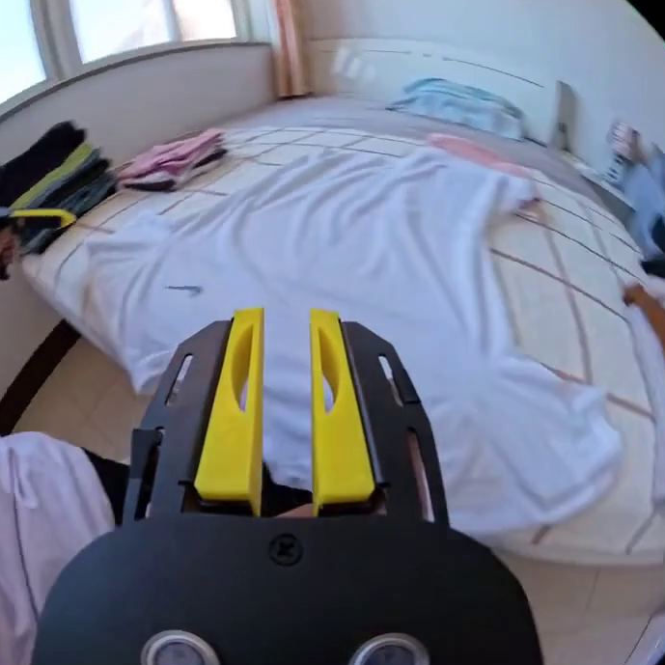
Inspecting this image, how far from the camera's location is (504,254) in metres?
0.374

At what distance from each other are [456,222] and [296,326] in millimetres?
336

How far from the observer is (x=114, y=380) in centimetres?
87.5

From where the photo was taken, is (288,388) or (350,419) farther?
(288,388)

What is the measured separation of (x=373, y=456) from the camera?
0.220ft

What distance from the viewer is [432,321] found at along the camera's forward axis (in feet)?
0.932

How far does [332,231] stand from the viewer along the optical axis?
37.8cm

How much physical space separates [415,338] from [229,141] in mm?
1027

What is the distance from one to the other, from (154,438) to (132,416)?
103.4 cm

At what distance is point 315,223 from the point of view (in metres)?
0.392

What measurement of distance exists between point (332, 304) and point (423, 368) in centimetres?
11.6

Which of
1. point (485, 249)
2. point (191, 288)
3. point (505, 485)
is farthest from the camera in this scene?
point (485, 249)

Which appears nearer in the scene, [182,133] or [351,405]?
[351,405]

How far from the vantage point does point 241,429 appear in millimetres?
68

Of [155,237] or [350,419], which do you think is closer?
[350,419]

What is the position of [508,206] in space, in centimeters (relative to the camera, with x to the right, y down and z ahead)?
(35.0, -24.6, 44.4)

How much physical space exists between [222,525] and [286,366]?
0.719ft

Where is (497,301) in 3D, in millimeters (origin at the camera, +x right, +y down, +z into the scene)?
(207, -40, 307)

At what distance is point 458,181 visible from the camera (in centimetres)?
47.7

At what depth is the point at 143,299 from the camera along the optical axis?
1.041ft

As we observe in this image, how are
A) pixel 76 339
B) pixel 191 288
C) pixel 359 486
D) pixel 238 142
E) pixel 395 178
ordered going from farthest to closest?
pixel 76 339 > pixel 238 142 > pixel 395 178 > pixel 191 288 > pixel 359 486

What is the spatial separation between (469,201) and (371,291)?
1.075ft

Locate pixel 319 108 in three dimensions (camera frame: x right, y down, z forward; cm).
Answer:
(-2.5, -130.3, 127.7)
